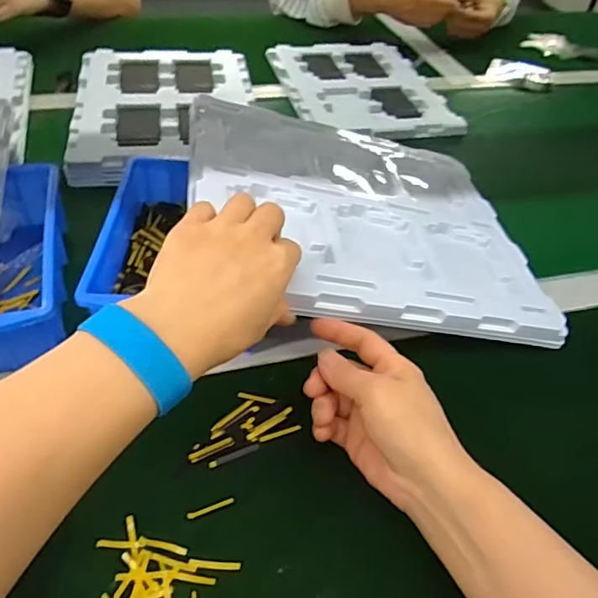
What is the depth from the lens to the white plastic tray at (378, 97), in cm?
79.8
